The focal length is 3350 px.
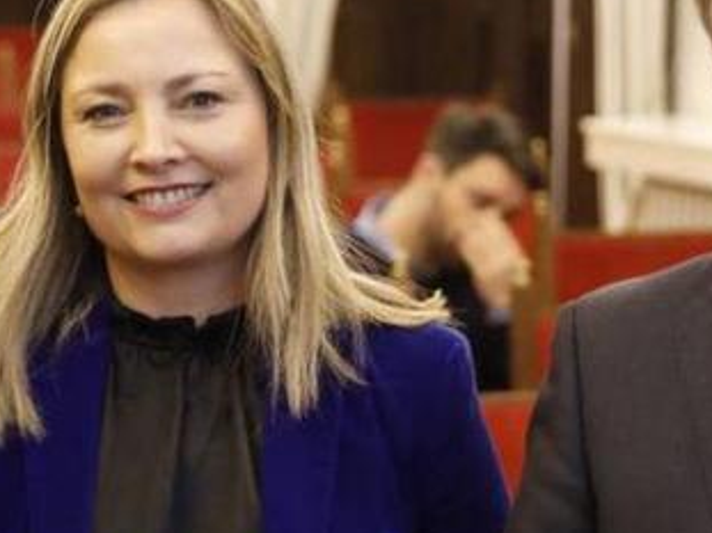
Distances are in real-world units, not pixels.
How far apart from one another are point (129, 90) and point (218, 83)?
0.24 feet

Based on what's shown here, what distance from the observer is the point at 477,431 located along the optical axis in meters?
2.80

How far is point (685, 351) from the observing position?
8.06 ft

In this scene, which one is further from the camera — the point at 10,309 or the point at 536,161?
the point at 536,161

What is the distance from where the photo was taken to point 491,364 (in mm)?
6886

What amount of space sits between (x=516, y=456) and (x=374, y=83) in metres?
7.89

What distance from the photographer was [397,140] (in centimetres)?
1104

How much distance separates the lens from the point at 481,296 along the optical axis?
7166 millimetres

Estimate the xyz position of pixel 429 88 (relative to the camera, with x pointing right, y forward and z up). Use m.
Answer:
(0.26, 12.08, 0.64)

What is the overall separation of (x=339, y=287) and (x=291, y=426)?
0.13m

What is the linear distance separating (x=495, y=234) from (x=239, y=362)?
14.9 feet

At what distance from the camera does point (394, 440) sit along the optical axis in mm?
2767

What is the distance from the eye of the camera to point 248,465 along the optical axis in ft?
8.96

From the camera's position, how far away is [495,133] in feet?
24.4

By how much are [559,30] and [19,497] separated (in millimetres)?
8710

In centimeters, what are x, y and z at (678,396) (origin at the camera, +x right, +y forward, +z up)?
(23, 244, -9)

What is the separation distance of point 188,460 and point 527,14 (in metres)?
8.99

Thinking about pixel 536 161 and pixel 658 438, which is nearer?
pixel 658 438

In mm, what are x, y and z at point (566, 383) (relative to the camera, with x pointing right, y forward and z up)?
(155, 2474, -86)

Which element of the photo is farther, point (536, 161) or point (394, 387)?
point (536, 161)

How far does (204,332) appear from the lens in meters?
2.79
